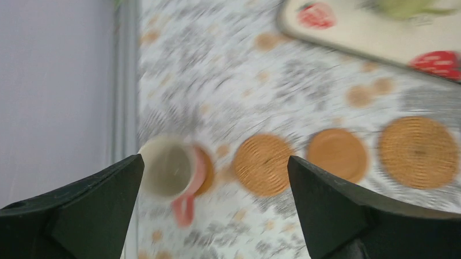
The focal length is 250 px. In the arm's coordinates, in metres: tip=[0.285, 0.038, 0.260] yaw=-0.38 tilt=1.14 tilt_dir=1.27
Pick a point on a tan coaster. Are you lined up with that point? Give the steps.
Tan coaster: at (419, 157)
Spot straight below the gripper: (244, 183)
Offset right in the picture ≈ 0.254 m
Offset up in the picture ≈ 0.033 m
Picture right, in the arm's axes = (cos(yaw), sin(yaw)) = (cos(-0.38), sin(-0.38)) = (0.929, -0.371)
Picture up, in the arm's axes = (-sin(yaw), cos(yaw)) = (0.371, 0.929)
Move = offset right × picture right + offset up × picture up = 0.254 × (0.929, -0.371) + 0.033 × (0.371, 0.929) = (0.248, -0.064) m
Target = tip + move = (0.285, 0.038) + (0.248, -0.064) = (0.533, -0.026) m
Distance to move = √(0.248² + (-0.064)²) = 0.256 m
Lined up (within 0.02 m)? 0.256 ≥ 0.02, so no
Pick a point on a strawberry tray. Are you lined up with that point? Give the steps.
Strawberry tray: at (329, 17)
Spot straight below the gripper: (244, 183)
Offset right in the picture ≈ 0.159 m
Offset up in the picture ≈ 0.282 m
Picture right, in the arm's axes = (cos(yaw), sin(yaw)) = (cos(-0.38), sin(-0.38)) = (0.929, -0.371)
Picture up, in the arm's axes = (-sin(yaw), cos(yaw)) = (0.371, 0.929)
Move = offset right × picture right + offset up × picture up = 0.159 × (0.929, -0.371) + 0.282 × (0.371, 0.929) = (0.252, 0.203) m
Target = tip + move = (0.285, 0.038) + (0.252, 0.203) = (0.537, 0.241) m
Distance to move = √(0.252² + 0.203²) = 0.324 m
Lined up (within 0.02 m)? 0.324 ≥ 0.02, so no
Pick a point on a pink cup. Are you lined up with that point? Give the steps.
Pink cup: at (173, 176)
Spot straight below the gripper: (244, 183)
Offset right in the picture ≈ -0.099 m
Offset up in the picture ≈ 0.008 m
Picture right, in the arm's axes = (cos(yaw), sin(yaw)) = (cos(-0.38), sin(-0.38)) = (0.929, -0.371)
Picture up, in the arm's axes = (-sin(yaw), cos(yaw)) = (0.371, 0.929)
Move = offset right × picture right + offset up × picture up = -0.099 × (0.929, -0.371) + 0.008 × (0.371, 0.929) = (-0.089, 0.044) m
Target = tip + move = (0.285, 0.038) + (-0.089, 0.044) = (0.196, 0.082) m
Distance to move = √((-0.089)² + 0.044²) = 0.099 m
Lined up (within 0.02 m)? 0.099 ≥ 0.02, so no
